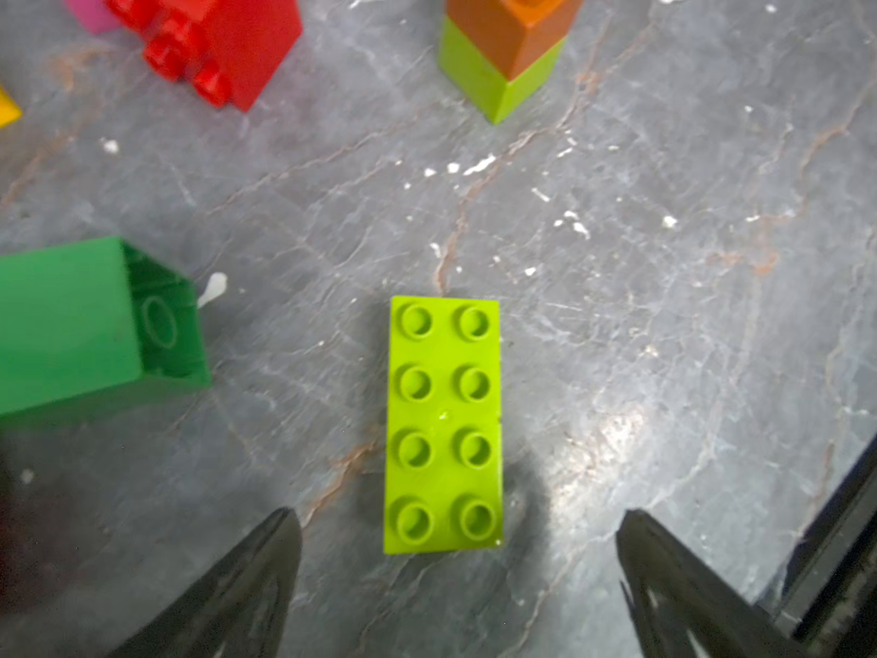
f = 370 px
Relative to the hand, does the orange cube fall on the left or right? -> right
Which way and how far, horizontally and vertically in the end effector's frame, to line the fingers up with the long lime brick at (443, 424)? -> 0.5cm left / 2.1cm up
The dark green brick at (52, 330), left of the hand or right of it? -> left
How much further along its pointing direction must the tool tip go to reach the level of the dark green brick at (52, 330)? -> about 0.8cm
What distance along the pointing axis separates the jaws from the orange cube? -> about 7.0cm
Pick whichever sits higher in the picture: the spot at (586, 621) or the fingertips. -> the fingertips
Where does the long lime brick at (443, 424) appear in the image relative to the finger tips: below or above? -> above
